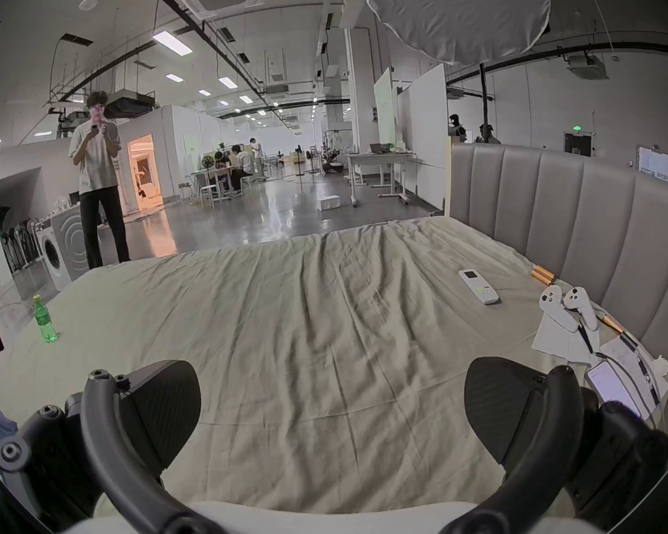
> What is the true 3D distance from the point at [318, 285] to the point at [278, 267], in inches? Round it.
7 inches
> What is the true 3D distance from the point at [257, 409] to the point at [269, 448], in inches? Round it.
3 inches
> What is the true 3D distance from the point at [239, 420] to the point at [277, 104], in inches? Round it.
316 inches
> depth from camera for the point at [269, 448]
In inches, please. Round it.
10 inches
